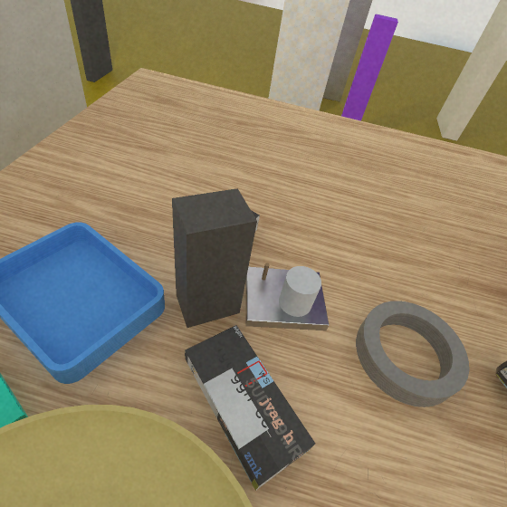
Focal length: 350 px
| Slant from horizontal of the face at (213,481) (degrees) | 46 |
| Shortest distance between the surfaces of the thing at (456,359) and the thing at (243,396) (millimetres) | 95 |
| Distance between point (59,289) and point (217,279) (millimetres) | 182 |
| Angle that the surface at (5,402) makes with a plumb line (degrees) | 90 |
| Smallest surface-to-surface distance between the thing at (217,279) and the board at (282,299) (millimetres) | 7 |
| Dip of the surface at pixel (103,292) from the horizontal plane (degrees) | 0 |
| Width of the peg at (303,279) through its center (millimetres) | 37 |
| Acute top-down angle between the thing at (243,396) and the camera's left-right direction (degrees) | 57 |
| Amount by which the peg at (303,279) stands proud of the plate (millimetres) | 41 |
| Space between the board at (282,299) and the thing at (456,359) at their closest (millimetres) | 34 |
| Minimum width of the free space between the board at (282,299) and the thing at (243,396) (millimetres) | 16 |
